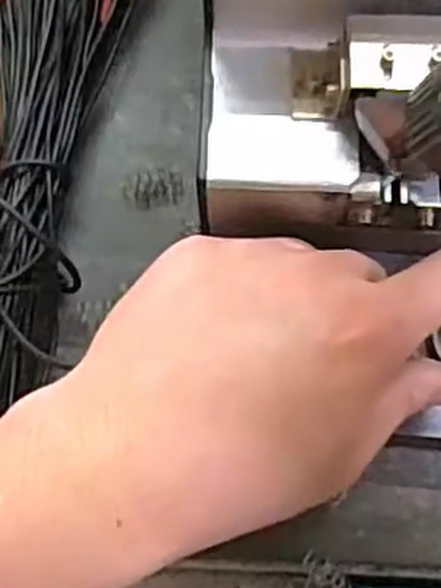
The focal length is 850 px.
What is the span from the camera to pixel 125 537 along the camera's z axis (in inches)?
8.70

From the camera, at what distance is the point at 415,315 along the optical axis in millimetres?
253

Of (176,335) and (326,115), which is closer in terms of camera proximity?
(176,335)

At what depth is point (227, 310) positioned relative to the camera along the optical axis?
24.2cm

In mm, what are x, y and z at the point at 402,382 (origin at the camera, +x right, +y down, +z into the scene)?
(58, 27, 280)

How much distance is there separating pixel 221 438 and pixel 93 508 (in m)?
0.037

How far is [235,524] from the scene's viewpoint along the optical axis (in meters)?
0.236

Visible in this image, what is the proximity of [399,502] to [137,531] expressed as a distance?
133 mm

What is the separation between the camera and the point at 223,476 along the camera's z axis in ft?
0.755

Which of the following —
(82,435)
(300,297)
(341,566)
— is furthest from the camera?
(341,566)

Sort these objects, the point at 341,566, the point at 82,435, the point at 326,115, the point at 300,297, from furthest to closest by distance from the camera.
1. the point at 341,566
2. the point at 326,115
3. the point at 300,297
4. the point at 82,435

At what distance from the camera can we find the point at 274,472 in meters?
0.237

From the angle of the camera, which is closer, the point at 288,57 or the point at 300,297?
the point at 300,297

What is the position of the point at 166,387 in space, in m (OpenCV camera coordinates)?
(-0.014, 0.024, 0.229)

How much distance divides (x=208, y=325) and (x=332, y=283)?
1.59 inches

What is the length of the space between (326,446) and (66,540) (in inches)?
2.98

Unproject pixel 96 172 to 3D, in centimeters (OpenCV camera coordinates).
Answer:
(-5.3, -5.2, 35.6)

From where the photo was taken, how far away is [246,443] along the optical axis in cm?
23.2

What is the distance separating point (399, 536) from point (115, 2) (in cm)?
23.8

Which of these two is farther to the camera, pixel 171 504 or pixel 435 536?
pixel 435 536

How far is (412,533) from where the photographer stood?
32.1 centimetres

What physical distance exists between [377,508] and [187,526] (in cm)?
11.6

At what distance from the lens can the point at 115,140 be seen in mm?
362
